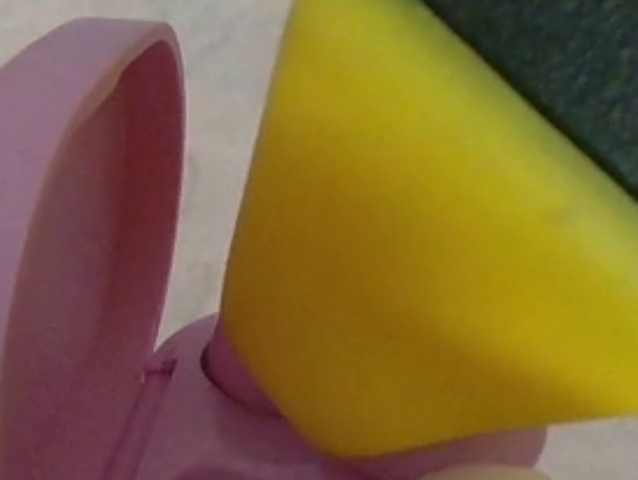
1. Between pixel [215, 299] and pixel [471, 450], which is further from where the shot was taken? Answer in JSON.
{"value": "pixel [215, 299]"}
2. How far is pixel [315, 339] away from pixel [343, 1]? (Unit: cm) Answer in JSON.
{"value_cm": 2.9}
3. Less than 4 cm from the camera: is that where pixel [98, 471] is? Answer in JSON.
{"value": false}
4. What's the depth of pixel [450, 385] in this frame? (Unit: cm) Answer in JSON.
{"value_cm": 6.2}
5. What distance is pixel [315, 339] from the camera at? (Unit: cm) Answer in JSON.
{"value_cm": 6.8}
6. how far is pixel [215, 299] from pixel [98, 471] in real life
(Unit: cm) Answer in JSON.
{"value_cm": 34.1}
